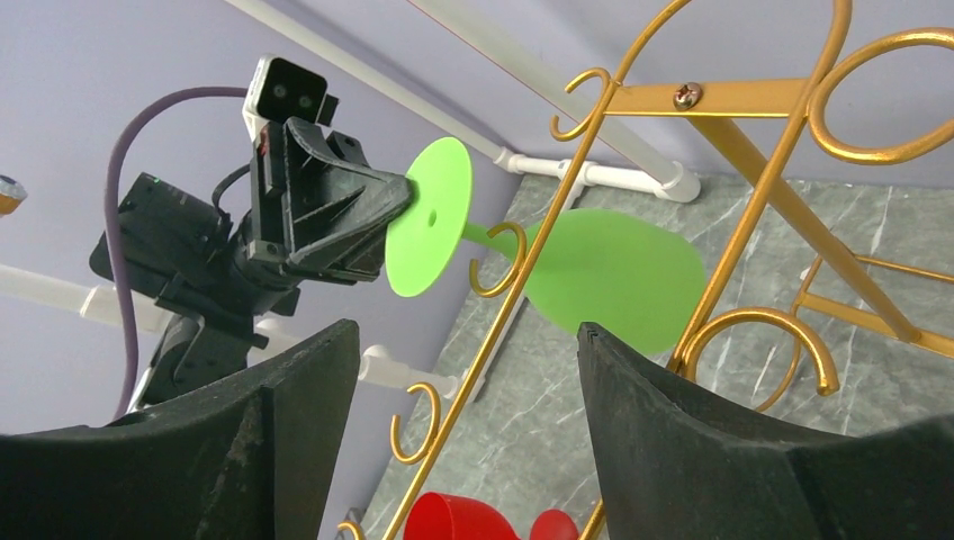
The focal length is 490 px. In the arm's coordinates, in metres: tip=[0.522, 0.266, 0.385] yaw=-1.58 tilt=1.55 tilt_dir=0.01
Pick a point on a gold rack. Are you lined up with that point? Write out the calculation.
Gold rack: pixel (707, 104)
Where the gripper would land if lowered vertically: (882, 507)
Offset right in the picture ≈ 0.079 m (measured parallel to the ground, though from here the point appears left of the landing spot)
Offset up in the picture ≈ 0.059 m
Picture right, in the arm's axes = (cos(yaw), sin(yaw)) = (cos(-1.58), sin(-1.58)) = (-0.009, -1.000)
Picture up, in the arm's axes = (-sin(yaw), cos(yaw)) = (1.000, -0.009)
Move = offset right × picture right + offset up × picture up = 0.079 × (-0.009, -1.000) + 0.059 × (1.000, -0.009) = (0.058, -0.080) m
New position = tip + move = (0.522, 0.266) + (0.058, -0.080) = (0.580, 0.186) m
Length of the move = √(0.058² + (-0.080)²) = 0.099 m
Lined up (within 0.02 m)? 0.099 ≥ 0.02, so no
